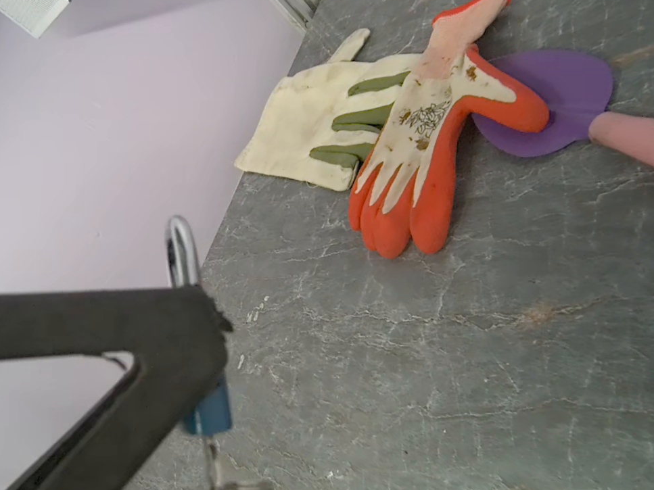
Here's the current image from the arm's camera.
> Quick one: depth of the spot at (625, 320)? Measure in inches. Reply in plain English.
Seen from the camera, the spot at (625, 320) lies at a depth of 11.1in.
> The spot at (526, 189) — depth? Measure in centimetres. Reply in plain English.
The spot at (526, 189) lies at roughly 35.6cm from the camera.
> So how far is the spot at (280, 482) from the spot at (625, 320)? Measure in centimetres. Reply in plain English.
Measured in 3D, the distance from the spot at (280, 482) to the spot at (625, 320) is 25.4cm.
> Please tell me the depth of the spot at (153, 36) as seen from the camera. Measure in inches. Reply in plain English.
The depth of the spot at (153, 36) is 23.3in.
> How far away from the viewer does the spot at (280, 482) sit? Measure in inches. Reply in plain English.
From where the picture was taken, the spot at (280, 482) is about 14.4in away.
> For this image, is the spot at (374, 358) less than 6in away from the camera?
No.
